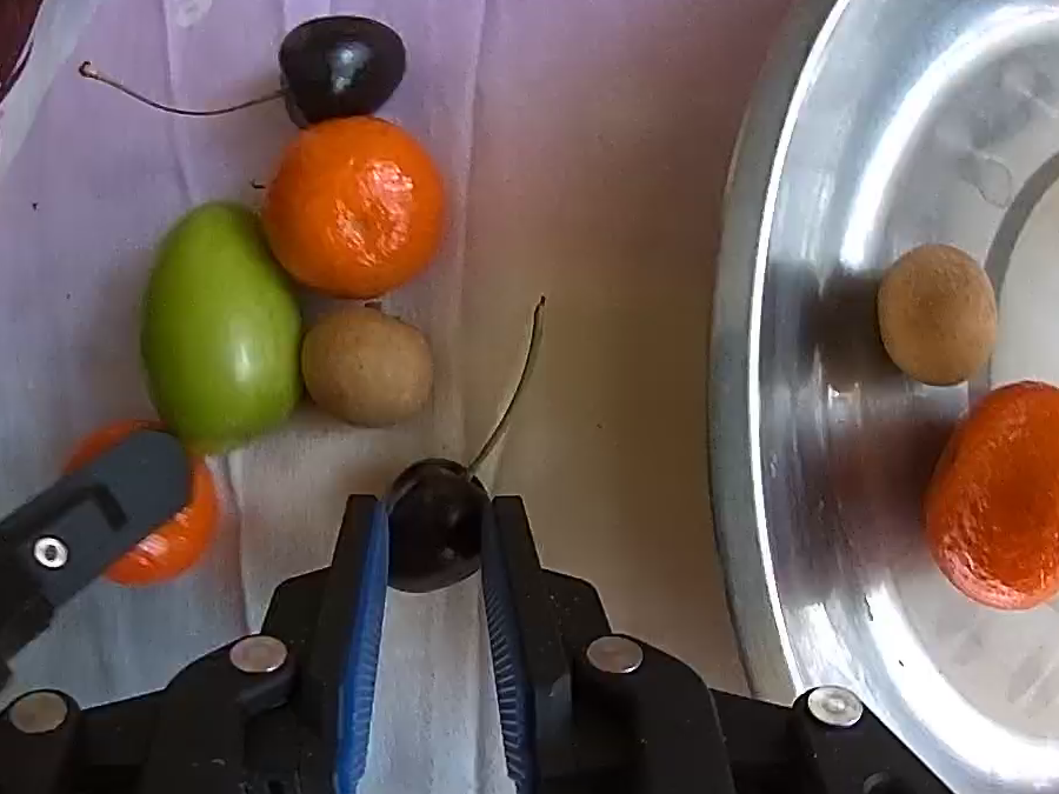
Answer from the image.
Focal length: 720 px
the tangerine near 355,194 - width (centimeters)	3.6
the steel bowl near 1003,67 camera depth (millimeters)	117
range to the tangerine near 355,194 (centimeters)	13.7
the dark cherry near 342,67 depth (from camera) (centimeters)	14.6
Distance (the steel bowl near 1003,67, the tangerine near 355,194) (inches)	5.9
